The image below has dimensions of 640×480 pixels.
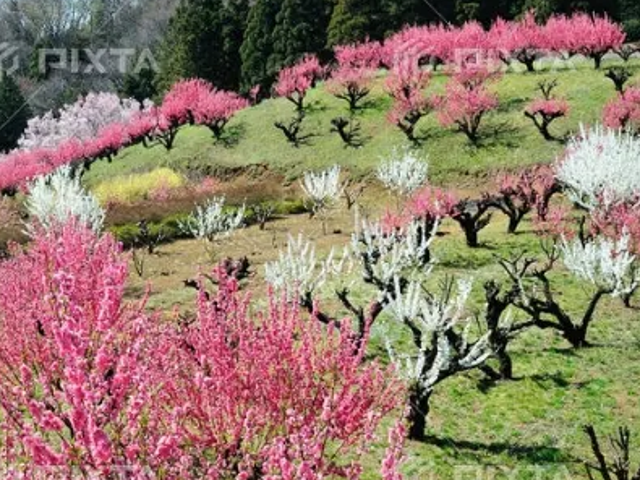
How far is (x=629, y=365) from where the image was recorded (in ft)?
41.4

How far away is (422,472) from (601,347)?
539 centimetres

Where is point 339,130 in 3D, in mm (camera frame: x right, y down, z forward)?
(780, -4965, 33816)

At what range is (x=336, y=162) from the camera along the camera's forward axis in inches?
1303

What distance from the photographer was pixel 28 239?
991 inches

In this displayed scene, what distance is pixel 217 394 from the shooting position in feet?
21.1

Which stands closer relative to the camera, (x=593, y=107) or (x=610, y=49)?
(x=593, y=107)

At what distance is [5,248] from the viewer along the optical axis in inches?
937

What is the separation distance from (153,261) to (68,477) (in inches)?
748

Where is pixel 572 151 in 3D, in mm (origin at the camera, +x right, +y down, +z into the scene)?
(6691, -2399, 21134)

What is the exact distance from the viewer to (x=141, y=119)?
42812 millimetres

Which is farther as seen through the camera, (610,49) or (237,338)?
(610,49)

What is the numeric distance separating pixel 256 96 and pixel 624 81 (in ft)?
65.1

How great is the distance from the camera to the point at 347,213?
2707cm

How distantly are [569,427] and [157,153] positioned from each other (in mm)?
30593

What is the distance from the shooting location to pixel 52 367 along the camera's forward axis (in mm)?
8248

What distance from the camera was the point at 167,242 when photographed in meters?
24.9

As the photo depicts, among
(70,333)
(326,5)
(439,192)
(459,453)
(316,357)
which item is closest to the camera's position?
(70,333)

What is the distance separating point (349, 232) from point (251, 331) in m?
16.8

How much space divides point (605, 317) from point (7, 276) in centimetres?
1107

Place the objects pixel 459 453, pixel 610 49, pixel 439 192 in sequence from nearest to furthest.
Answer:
pixel 459 453 < pixel 439 192 < pixel 610 49

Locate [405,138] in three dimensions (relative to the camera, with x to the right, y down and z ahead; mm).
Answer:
(3621, -4438, 33066)

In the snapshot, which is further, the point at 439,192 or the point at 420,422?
the point at 439,192
